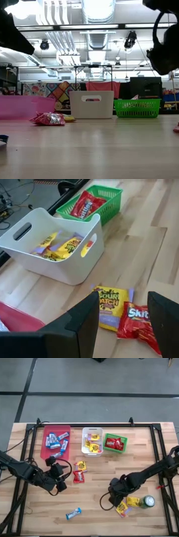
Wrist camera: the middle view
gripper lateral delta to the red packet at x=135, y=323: Right by 2.7 cm.
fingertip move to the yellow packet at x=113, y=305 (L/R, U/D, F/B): Left by 0.4 cm / down by 8.8 cm / forward by 13.0 cm.
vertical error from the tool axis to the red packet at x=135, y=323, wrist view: Down by 9.6 cm.
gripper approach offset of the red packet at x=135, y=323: 9.5 cm.
